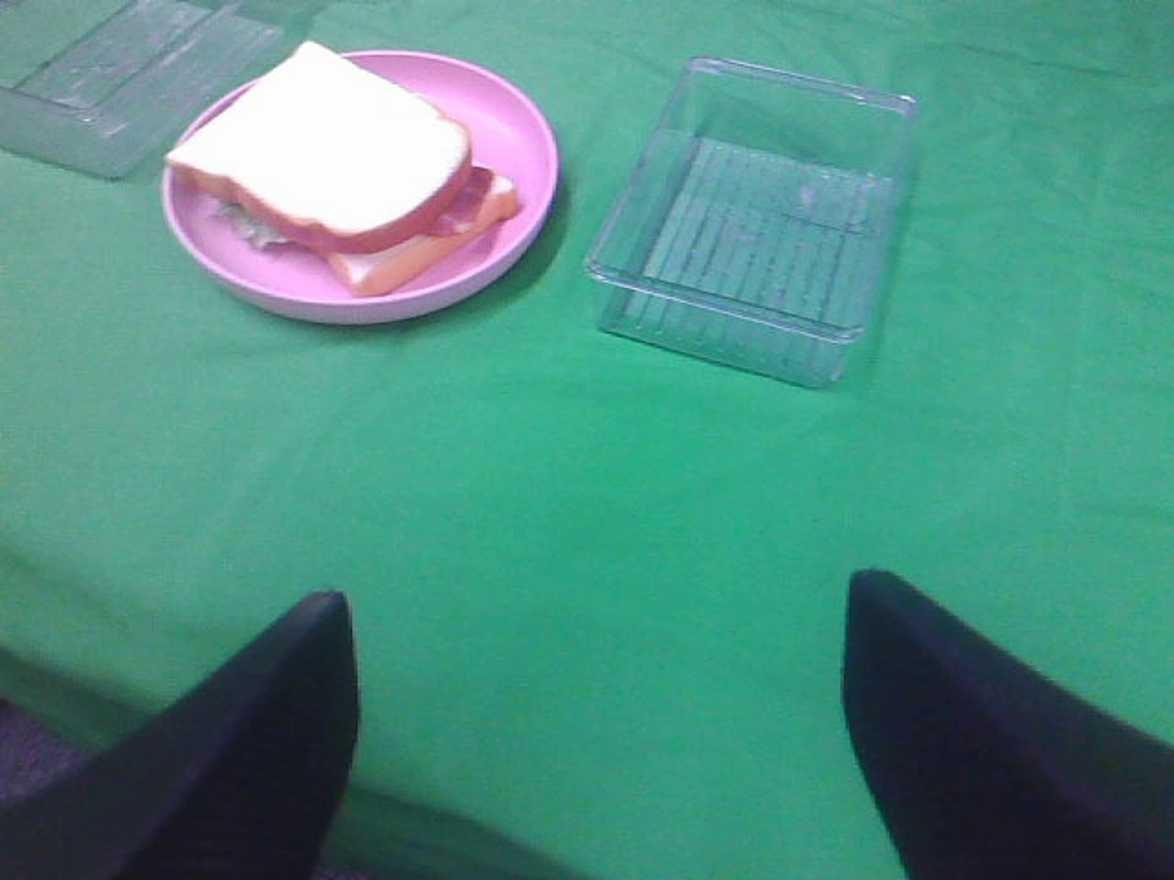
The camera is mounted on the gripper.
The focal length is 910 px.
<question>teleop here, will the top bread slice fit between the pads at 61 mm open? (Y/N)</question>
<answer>N</answer>
